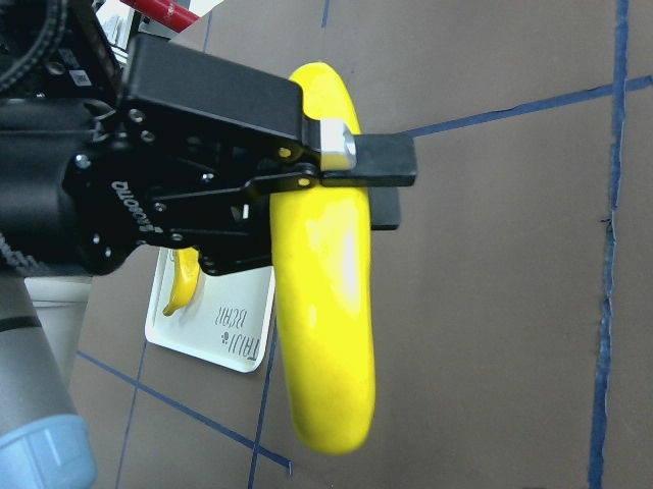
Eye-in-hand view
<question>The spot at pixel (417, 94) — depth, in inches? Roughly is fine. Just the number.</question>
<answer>21</answer>
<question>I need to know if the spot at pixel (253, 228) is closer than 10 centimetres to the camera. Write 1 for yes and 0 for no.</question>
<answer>0</answer>
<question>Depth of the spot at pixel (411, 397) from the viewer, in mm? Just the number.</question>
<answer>463</answer>
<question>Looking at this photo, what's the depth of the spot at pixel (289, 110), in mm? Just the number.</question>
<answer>158</answer>
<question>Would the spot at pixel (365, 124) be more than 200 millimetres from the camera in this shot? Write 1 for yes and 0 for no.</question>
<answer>1</answer>
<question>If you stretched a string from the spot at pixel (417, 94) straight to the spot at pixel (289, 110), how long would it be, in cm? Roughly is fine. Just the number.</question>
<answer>42</answer>
